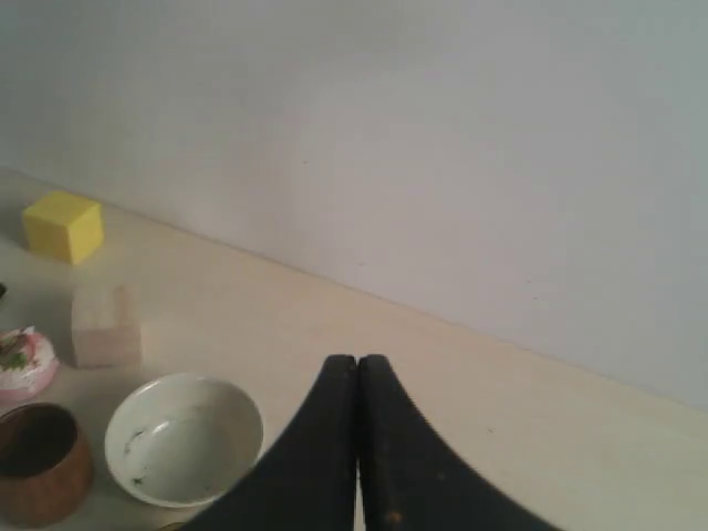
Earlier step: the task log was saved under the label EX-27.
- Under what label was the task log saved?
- The task log was saved under the label EX-27.
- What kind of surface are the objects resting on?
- They are resting on a flat, light beige surface beside a plain pale wall.
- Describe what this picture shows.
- A dark gripper reaches over a light surface with a white bowl, a brown cup-like container, a yellow block, a pale pinkish block and a pink round object on the left, next to a plain wall.
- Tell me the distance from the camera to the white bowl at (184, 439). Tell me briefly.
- Close to 49.3 cm.
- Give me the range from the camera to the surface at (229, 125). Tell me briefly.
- 64.3 cm from the camera.
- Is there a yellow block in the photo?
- Yes, there is a yellow block in the photo.
